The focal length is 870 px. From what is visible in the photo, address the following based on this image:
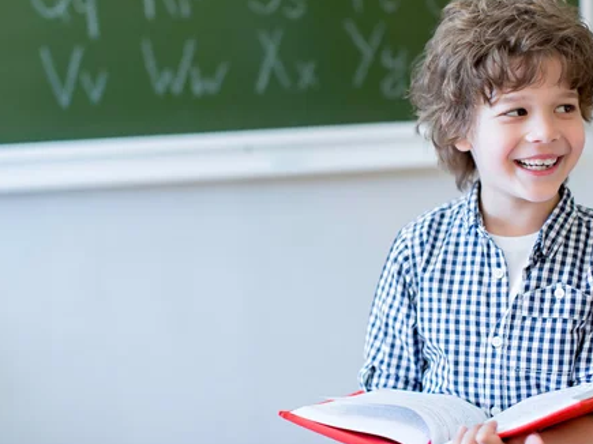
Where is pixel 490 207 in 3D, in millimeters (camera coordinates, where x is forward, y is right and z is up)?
(1354, 302, 22)

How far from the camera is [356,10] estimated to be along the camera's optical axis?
87.8 inches

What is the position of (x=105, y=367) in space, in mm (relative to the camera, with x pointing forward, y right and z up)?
(2283, -495, -376)

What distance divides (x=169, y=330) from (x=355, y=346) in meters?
0.50

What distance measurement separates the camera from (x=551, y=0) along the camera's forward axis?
1.34 m

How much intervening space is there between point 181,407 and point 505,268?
1270 millimetres

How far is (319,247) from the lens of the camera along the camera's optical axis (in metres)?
2.33

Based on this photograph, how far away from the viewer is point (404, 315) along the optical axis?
136 centimetres

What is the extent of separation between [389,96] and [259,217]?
1.53ft

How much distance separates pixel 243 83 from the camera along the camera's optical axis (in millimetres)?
2206

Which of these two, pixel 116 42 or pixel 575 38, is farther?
pixel 116 42

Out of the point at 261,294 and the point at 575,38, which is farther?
the point at 261,294

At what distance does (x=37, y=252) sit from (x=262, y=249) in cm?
57

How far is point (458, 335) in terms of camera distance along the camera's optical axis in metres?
1.30

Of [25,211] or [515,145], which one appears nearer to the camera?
[515,145]

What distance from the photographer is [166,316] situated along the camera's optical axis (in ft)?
7.50

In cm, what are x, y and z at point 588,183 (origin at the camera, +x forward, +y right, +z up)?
(240, 81, 11)

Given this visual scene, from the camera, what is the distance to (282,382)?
92.4 inches

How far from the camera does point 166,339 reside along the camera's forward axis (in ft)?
7.53

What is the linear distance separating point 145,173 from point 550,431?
51.5 inches

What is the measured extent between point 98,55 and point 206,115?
0.30 metres
